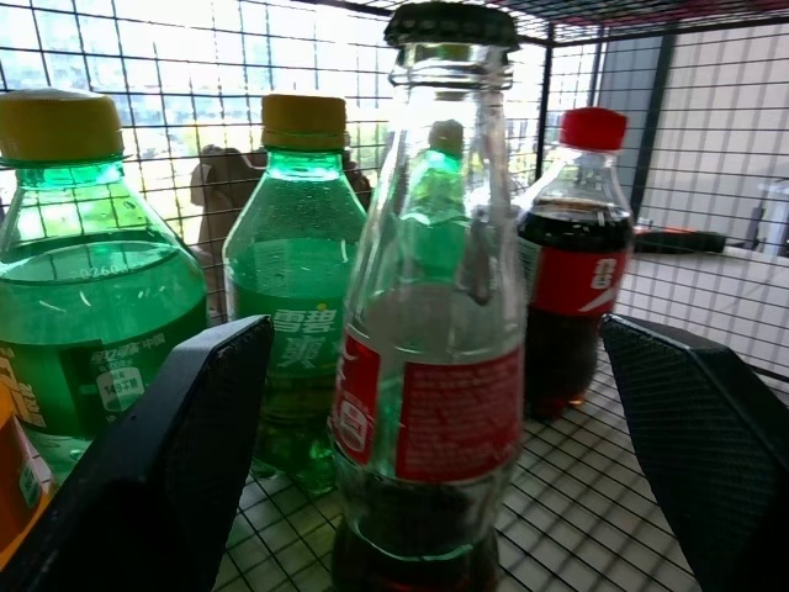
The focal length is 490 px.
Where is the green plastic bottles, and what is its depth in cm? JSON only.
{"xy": [291, 283], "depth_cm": 16.9}
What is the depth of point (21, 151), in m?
0.126
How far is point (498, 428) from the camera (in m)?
0.123
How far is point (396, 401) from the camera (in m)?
0.117
